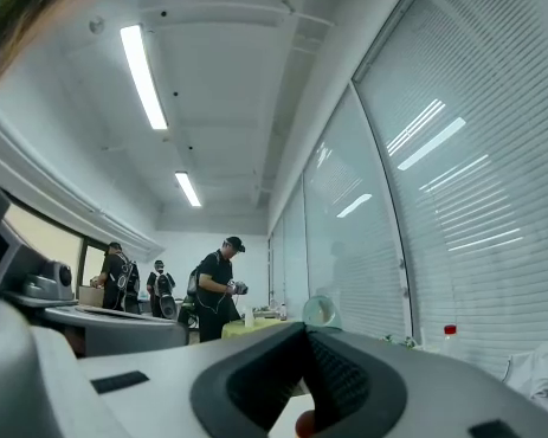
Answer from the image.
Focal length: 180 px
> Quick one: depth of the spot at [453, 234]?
Approximately 0.37 metres.
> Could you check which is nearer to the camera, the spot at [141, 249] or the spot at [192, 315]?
It looks like the spot at [192, 315] is nearer.
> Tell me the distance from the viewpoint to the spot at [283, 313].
It's roughly 1.93 metres from the lens.
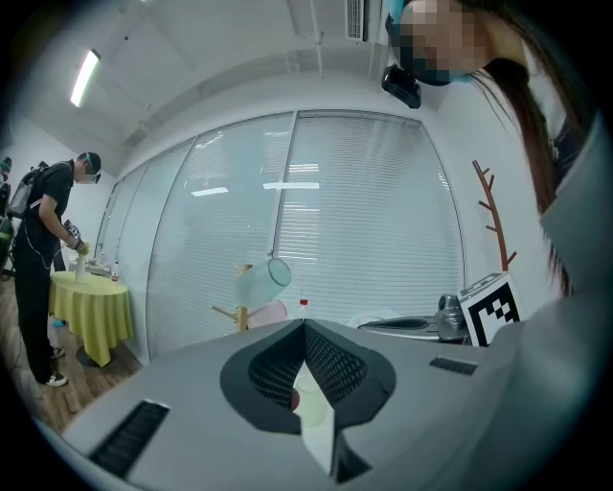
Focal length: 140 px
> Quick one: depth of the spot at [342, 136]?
Approximately 0.86 metres.
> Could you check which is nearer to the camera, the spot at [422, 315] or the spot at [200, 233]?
It looks like the spot at [422, 315] is nearer.
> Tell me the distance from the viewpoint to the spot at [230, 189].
It's roughly 0.86 metres from the lens.
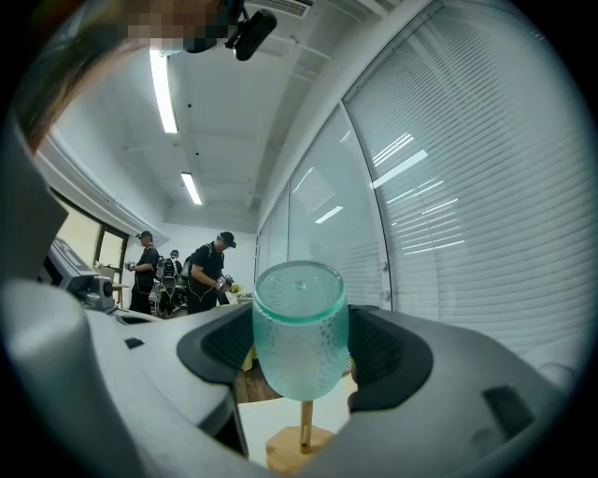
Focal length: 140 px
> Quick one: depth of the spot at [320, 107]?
Approximately 1.10 metres.
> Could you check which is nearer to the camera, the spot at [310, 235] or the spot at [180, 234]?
It looks like the spot at [310, 235] is nearer.
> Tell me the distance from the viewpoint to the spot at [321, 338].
It's roughly 0.07 metres from the lens.
